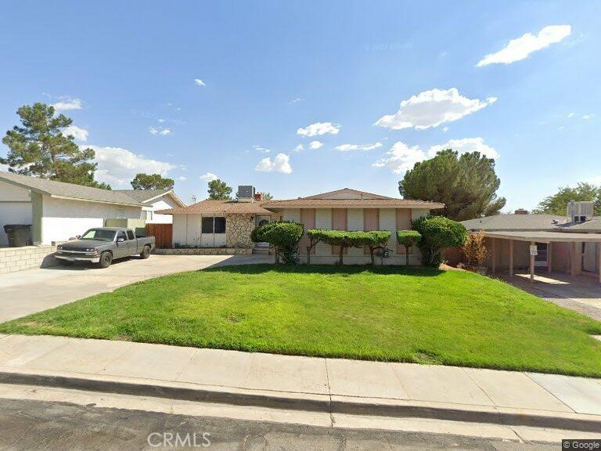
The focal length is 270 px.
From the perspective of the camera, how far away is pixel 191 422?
2.96m

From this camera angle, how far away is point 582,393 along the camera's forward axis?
3594 millimetres

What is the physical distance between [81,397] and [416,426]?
4.06 m

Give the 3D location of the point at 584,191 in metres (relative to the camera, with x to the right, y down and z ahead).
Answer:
(36.37, -4.35, 34.34)

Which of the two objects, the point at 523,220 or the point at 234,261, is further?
the point at 523,220

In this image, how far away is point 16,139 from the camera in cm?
2503

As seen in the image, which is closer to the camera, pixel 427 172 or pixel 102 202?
pixel 102 202

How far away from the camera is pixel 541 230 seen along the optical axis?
15633 mm

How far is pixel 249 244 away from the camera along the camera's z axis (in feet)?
57.1

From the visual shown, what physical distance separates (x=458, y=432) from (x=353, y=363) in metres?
1.49

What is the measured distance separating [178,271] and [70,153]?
25997mm

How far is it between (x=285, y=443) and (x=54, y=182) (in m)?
19.7

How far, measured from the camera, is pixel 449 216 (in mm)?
23750

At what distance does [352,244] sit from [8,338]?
10.1 metres

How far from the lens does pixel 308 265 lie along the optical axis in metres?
12.0

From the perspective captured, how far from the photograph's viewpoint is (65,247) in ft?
36.8

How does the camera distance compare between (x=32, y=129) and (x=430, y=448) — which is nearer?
(x=430, y=448)

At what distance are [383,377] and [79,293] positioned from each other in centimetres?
816

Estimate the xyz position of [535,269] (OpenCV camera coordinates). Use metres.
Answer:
(13.19, 2.48, 15.07)

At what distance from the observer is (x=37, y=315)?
5.54 meters

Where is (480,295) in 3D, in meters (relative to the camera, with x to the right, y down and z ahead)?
(5.28, 2.06, 7.90)

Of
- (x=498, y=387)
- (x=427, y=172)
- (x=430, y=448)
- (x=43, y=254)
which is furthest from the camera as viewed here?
(x=427, y=172)

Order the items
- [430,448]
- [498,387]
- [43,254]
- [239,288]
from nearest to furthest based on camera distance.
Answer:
[430,448]
[498,387]
[239,288]
[43,254]
